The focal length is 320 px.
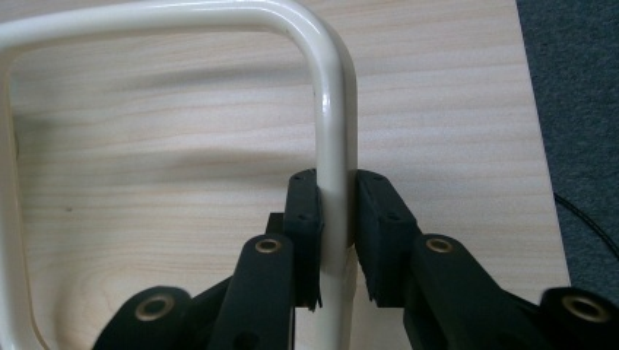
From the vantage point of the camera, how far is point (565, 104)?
0.77 metres

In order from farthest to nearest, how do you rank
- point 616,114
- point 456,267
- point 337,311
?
point 616,114 → point 337,311 → point 456,267

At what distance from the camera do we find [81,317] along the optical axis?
0.16 metres

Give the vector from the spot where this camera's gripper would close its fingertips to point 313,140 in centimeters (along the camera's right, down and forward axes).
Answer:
(-0.7, -2.4, 5.0)

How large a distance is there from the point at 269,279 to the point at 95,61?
0.777 feet

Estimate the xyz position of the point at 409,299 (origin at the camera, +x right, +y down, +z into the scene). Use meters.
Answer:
(0.023, 0.029, 0.073)

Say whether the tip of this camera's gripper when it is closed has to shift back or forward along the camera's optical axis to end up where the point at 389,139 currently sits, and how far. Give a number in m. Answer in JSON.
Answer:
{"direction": "forward", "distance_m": 0.041}

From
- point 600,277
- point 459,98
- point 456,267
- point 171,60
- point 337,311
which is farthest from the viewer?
point 600,277

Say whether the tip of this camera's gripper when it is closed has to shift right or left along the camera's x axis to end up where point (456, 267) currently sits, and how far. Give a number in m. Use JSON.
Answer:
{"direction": "right", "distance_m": 0.021}

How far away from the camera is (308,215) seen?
0.08 meters

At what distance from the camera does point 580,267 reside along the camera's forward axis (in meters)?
0.68

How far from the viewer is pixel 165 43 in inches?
8.27

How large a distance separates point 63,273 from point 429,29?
239 millimetres

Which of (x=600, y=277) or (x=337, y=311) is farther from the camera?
(x=600, y=277)

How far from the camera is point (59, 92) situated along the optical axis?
0.725 feet

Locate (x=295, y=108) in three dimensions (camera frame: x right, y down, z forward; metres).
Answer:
(-0.007, -0.035, 0.171)

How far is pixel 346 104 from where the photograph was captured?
91 millimetres

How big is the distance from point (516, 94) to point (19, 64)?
0.33 m

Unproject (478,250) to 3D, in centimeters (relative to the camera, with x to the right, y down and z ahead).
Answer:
(7.0, 3.1, 13.0)

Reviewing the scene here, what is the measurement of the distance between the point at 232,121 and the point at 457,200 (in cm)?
12.2

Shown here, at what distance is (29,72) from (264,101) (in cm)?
19.6

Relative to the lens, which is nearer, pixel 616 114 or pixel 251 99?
pixel 251 99

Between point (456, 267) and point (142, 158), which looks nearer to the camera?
point (456, 267)

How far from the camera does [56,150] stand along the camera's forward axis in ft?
0.67

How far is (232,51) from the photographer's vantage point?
19.3 centimetres

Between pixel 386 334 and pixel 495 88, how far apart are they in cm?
12.1

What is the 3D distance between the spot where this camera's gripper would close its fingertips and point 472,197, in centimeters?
6.6
